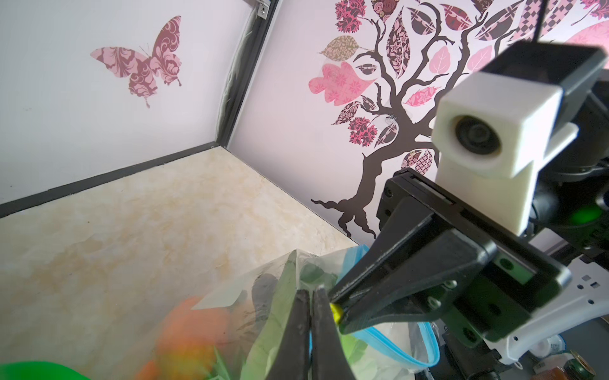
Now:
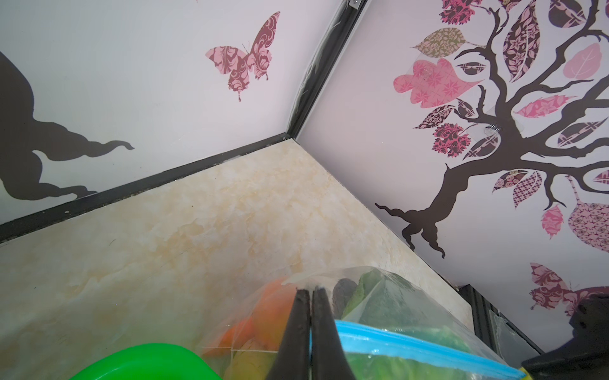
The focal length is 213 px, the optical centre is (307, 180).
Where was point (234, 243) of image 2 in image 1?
[146, 254]
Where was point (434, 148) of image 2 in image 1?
[351, 140]
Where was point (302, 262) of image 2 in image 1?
[230, 262]
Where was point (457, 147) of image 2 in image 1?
[368, 137]
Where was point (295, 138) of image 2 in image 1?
[225, 146]
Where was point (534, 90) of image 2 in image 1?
[413, 84]
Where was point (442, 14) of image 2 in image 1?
[337, 24]
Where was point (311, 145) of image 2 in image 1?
[243, 151]
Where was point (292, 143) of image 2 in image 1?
[221, 150]
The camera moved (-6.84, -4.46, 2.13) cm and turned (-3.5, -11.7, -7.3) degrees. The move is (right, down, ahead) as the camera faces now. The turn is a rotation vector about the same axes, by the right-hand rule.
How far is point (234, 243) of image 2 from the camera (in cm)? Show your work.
Match in image 1: (146, 254)
Lens distortion: small
Corrected for the turn = (146, 254) rotated by (3.5, 11.7, 7.3) degrees = (202, 216)
Disparity in x = 202 - 234 = -32 px
Pixels from centre = 202 - 307 = -105 px
Depth = (focal length * move right - pixels from centre * move ahead) / disparity = (213 * (-6.84) - (-105) * 2.13) / (-32) = (-1456.92 - (-223.65)) / (-32) = -1233.27 / (-32) = 38.5 cm
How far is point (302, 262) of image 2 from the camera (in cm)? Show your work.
Match in image 1: (230, 262)
Lens distortion: small
Corrected for the turn = (230, 262) rotated by (3.5, 11.7, 7.3) degrees = (269, 237)
Disparity in x = 269 - 302 = -33 px
Pixels from centre = 269 - 307 = -38 px
Depth = (focal length * move right - pixels from centre * move ahead) / disparity = (213 * (-6.84) - (-38) * 2.13) / (-33) = (-1456.92 - (-80.94)) / (-33) = -1375.98 / (-33) = 41.7 cm
